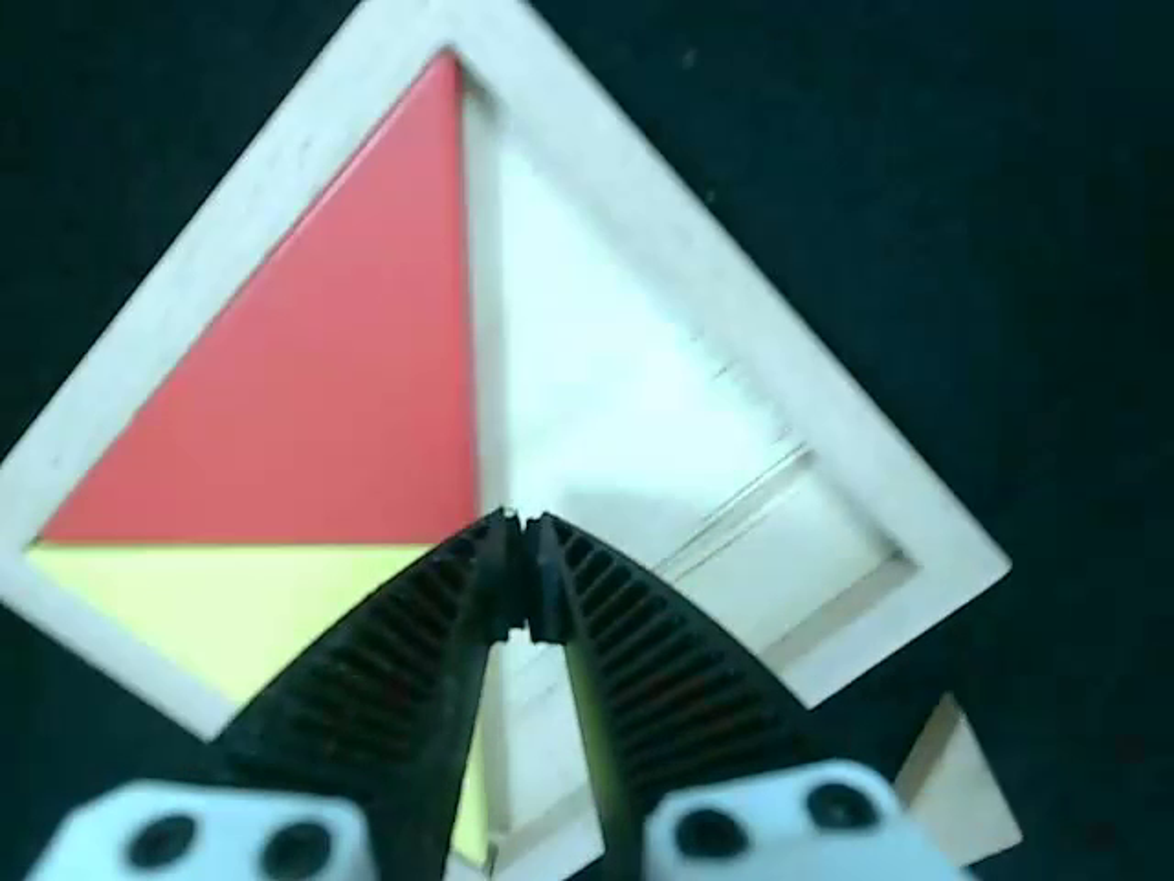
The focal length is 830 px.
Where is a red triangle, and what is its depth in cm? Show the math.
Position in the image: (312, 421)
Edge pixels: (240, 292), (476, 491)
Size in pixels = √((476 - 240)² + (491 - 292)²) = 309 px
Physical size ≈ 4.5 cm
Distance from the camera = focal length · physical size / size in pixels = 830 · 4.5 / 309 = 12.1 cm
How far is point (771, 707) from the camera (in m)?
0.090
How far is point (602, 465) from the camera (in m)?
0.131
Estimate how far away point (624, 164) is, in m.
0.113
